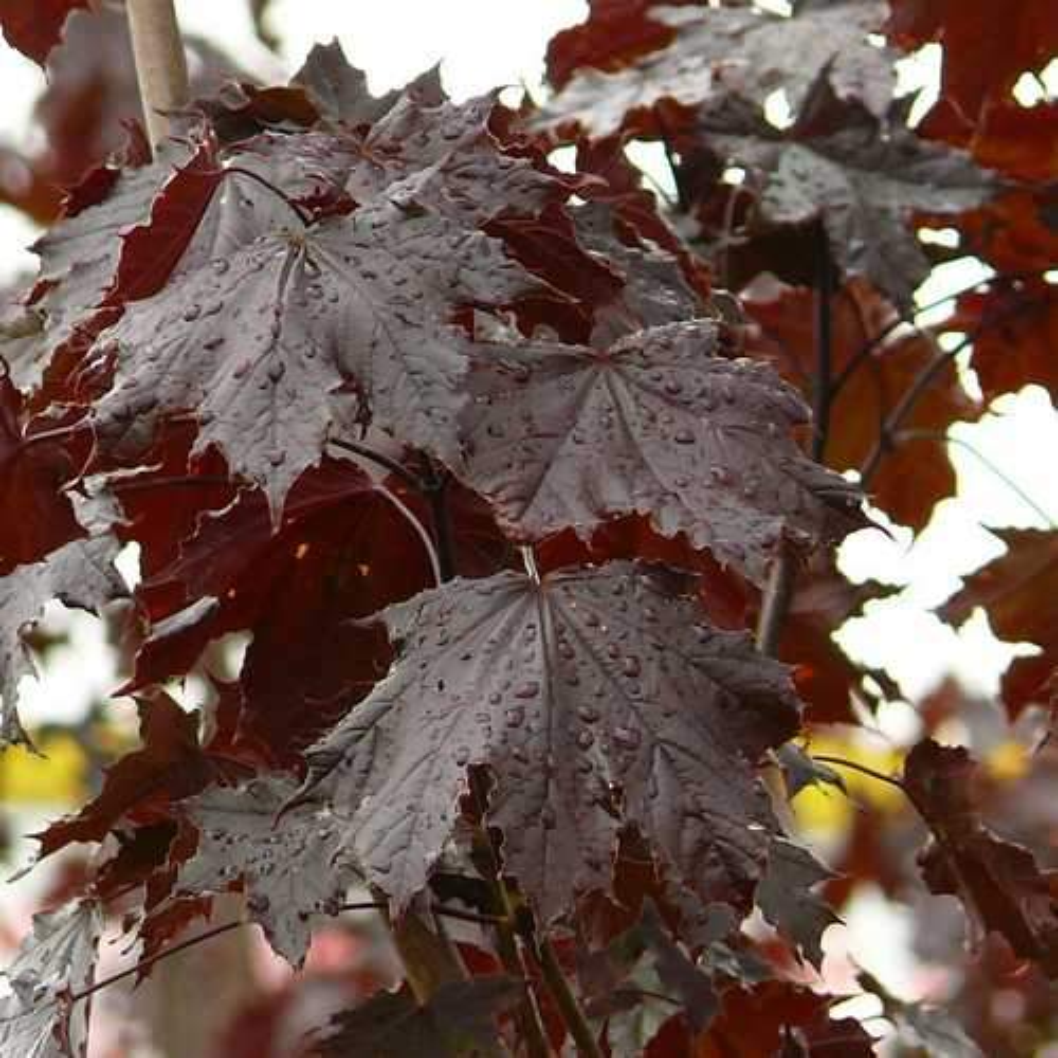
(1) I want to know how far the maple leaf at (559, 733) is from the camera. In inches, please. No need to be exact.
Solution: 36in or so.
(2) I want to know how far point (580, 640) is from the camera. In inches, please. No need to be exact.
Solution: 37in or so.
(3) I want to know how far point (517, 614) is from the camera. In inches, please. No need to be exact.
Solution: 38in or so.
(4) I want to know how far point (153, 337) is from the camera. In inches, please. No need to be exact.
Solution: 37in or so.
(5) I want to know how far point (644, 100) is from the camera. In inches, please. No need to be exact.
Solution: 48in or so.
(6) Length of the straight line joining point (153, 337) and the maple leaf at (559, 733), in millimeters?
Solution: Around 153mm, point to point.
